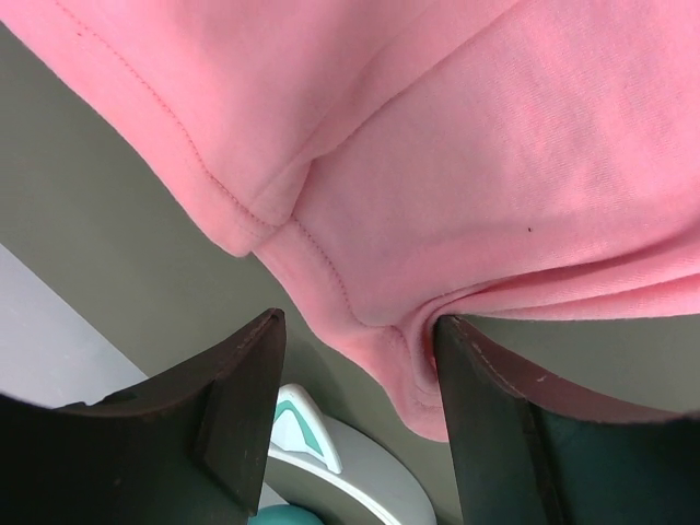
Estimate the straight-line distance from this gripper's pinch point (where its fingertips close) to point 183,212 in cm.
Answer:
8.3

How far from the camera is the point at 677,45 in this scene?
0.082 m

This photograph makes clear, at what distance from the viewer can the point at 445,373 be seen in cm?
12.8

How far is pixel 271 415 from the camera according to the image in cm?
12.7

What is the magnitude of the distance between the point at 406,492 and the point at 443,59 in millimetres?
194

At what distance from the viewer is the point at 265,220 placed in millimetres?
143

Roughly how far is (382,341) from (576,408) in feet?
0.332

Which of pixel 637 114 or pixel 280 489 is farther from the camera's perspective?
pixel 280 489

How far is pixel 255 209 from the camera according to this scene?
0.139 metres

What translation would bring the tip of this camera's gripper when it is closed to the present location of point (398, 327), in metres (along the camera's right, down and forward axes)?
(0.015, 0.004, 0.006)

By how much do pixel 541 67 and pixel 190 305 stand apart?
180 millimetres

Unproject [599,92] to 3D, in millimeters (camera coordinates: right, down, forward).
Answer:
(52, -37, 91)

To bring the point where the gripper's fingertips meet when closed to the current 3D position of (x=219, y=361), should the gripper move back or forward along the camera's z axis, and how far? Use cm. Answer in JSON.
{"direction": "back", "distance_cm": 5.3}

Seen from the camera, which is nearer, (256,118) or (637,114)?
(637,114)

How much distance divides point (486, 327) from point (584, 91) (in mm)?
79

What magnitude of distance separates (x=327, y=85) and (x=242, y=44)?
0.026m

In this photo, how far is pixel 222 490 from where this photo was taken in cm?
8.4

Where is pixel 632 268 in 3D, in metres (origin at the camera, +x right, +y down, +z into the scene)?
(0.071, 0.001, 0.108)

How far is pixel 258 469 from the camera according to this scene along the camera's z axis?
11.2 centimetres

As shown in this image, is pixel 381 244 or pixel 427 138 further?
pixel 381 244

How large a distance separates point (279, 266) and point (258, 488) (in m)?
0.073

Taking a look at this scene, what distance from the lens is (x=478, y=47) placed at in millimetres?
95

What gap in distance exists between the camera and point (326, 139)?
0.120 metres

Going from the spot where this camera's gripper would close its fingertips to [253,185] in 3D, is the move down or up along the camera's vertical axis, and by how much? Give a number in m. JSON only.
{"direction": "up", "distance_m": 0.043}

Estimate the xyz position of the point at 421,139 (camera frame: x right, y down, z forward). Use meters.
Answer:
(0.017, -0.033, 0.113)

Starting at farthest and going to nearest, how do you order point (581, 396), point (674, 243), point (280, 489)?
1. point (280, 489)
2. point (674, 243)
3. point (581, 396)

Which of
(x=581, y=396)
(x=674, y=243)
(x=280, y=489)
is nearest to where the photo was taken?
(x=581, y=396)
